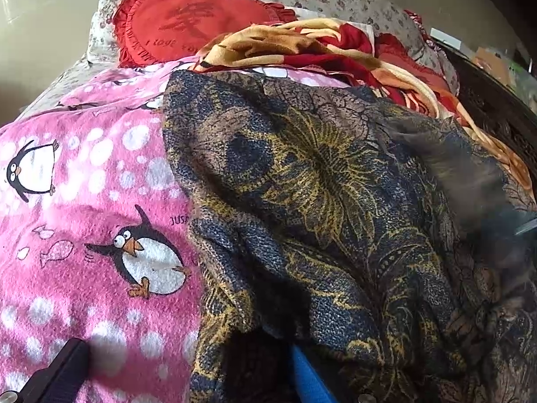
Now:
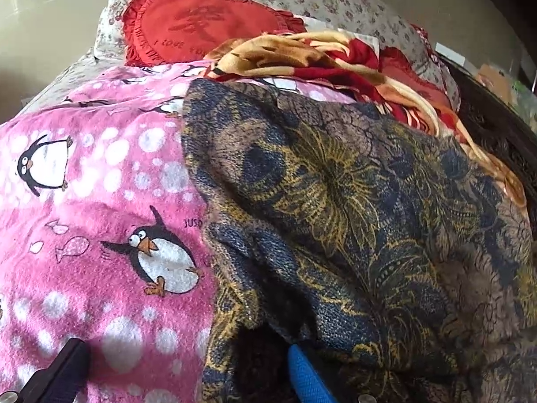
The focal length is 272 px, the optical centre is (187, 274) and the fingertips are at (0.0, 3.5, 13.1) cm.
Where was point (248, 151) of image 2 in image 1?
[231, 141]
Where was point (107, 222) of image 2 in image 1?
[92, 224]
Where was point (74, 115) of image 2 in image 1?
[60, 118]
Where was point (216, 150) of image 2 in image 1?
[199, 142]
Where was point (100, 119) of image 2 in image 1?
[85, 120]
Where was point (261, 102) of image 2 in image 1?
[246, 89]
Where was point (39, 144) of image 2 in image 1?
[27, 150]
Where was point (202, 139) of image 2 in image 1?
[183, 132]
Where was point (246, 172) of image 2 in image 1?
[230, 162]
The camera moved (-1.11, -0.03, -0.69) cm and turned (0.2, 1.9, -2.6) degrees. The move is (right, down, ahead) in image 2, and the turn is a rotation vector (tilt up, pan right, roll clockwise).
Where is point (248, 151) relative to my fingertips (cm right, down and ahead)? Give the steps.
Match in image 1: (231, 141)
Lens distortion: large, but it has little effect on this depth
With the camera's turn undone = (231, 141) rotated by (-0.2, -1.9, 2.6) degrees = (228, 145)
Shift in x = 228 - 248 = -20 px
Pixels from centre = 228 - 187 = 41 px
Depth = (focal length · move right - pixels from centre · move ahead) / shift = (272 · (-1.11) - 41 · (-0.69)) / (-20) = (-301.92 - (-28.29)) / (-20) = -273.63 / (-20) = 13.7 cm
Right of the camera ≈ 3.3 cm
Down from the camera ≈ -6.8 cm
From the fingertips = (right, down, depth) - fingertips = (3.3, -6.8, 13.7) - (0.0, 3.5, 13.1) = (3.3, -10.3, 0.6) cm
Between the fingers? no
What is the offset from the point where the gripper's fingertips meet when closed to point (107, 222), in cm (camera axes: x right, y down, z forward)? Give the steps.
Match in image 1: (92, 224)
Lens distortion: too large to triangulate
Estimated depth ≈ 14.9 cm
Right of the camera ≈ -4.6 cm
Down from the camera ≈ -3.0 cm
From the fingertips = (right, down, depth) - fingertips = (-4.6, -3.0, 14.9) - (0.0, 3.5, 13.1) = (-4.6, -6.5, 1.8) cm
Between the fingers? no
